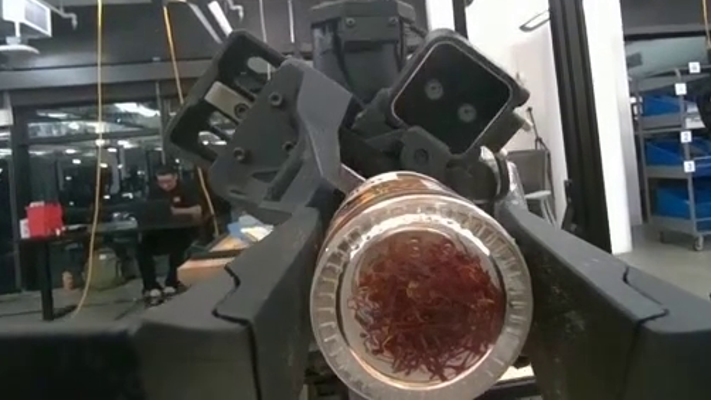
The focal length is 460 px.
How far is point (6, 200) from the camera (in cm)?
414.8
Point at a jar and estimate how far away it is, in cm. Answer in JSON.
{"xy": [422, 281], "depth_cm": 8.0}
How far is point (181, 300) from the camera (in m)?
0.063
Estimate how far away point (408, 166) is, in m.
0.201
